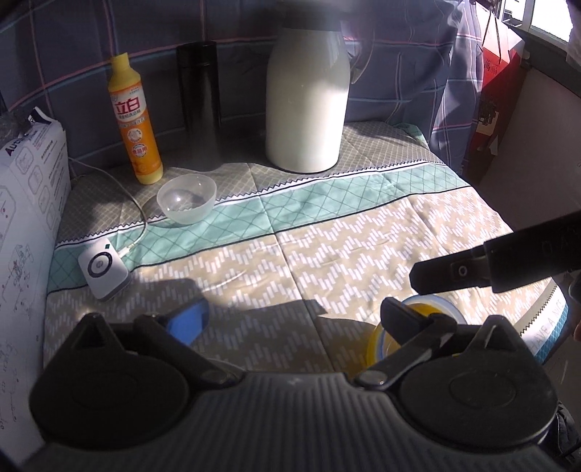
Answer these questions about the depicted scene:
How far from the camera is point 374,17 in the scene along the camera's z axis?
1.404 ft

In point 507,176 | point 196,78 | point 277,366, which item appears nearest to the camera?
point 277,366

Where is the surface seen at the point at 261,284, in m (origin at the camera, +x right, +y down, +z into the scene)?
(-0.038, 0.062, 0.320)

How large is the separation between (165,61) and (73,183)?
0.322 m

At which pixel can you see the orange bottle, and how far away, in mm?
(135, 120), 345 mm

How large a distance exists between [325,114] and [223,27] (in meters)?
0.241

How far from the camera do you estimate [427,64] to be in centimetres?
56.5

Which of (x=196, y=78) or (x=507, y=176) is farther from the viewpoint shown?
(x=507, y=176)

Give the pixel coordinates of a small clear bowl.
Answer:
(186, 203)

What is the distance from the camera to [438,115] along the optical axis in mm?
758

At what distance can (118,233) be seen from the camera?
1.165ft

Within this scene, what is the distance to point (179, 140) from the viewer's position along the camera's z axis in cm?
49.7

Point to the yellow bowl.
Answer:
[418, 312]

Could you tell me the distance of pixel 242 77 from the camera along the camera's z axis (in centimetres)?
44.7

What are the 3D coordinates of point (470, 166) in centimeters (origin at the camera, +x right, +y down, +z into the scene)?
(87.1, -32.8, 109.3)

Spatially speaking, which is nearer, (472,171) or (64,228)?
(64,228)

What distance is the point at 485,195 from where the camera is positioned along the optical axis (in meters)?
1.312

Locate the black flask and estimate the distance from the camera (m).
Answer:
(199, 105), 0.384 m

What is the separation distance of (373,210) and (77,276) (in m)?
0.473

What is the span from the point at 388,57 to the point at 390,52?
14mm

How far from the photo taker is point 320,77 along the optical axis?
0.361 m

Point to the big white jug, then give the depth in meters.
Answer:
[307,105], 0.392 meters
